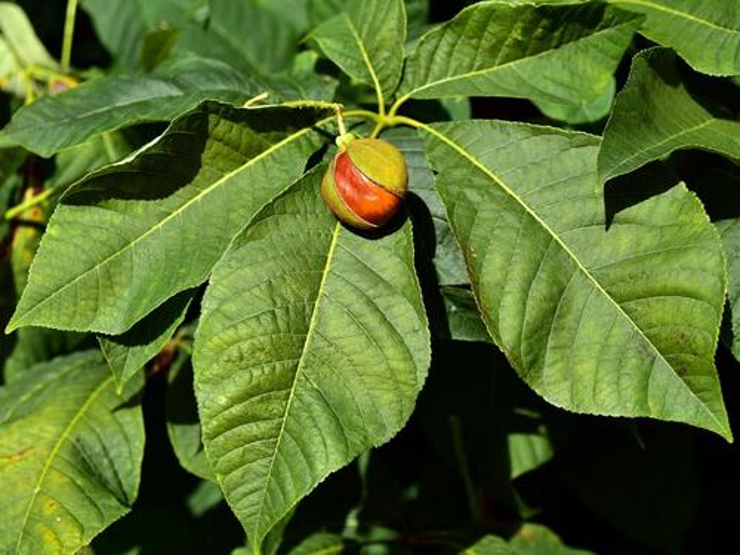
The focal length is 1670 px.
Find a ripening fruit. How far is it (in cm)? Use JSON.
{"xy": [366, 182], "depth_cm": 60.3}
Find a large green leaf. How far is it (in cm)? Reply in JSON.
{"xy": [163, 215], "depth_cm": 62.5}
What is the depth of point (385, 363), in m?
0.606
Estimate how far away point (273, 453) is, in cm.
59.4
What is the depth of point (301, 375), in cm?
59.9
